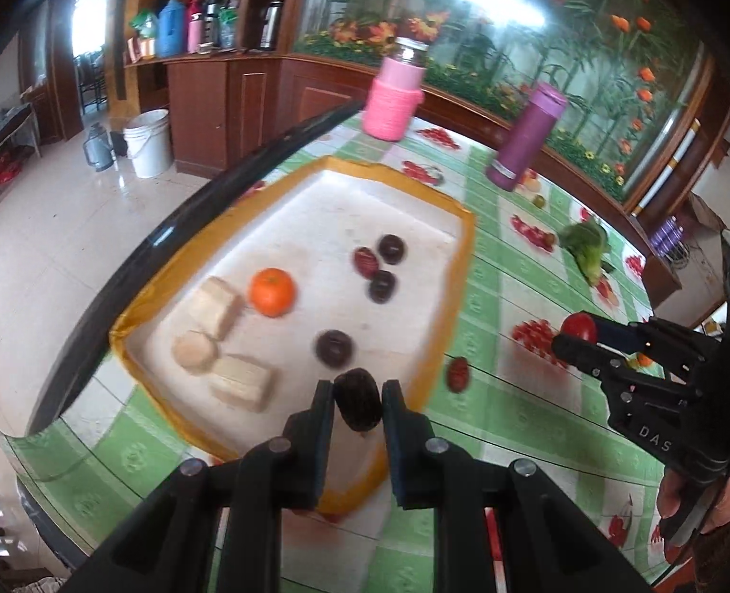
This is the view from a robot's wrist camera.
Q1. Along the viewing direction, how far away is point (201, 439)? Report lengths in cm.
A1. I'd estimate 12.2 centimeters.

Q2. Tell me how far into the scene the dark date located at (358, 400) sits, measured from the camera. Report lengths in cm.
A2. Approximately 11.1 centimeters.

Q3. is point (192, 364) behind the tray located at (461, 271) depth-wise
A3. no

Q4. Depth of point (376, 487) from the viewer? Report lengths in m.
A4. Looks like 0.121 meters.

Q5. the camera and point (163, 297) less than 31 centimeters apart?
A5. yes

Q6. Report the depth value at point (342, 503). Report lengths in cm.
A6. Looks like 11.1 centimeters.

